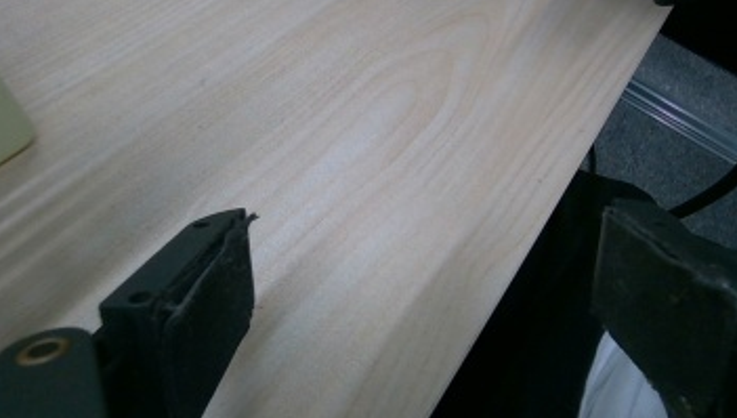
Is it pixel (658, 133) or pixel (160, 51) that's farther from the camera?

Pixel (658, 133)

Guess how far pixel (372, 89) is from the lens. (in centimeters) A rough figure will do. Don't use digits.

Sixteen centimetres

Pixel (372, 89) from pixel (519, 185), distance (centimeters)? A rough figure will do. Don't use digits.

Six centimetres

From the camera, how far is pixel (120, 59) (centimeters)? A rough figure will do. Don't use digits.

Fifteen centimetres

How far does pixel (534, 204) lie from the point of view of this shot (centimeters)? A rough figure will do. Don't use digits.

Fourteen centimetres

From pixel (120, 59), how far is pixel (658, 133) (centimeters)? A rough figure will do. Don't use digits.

One hundred twenty-nine centimetres

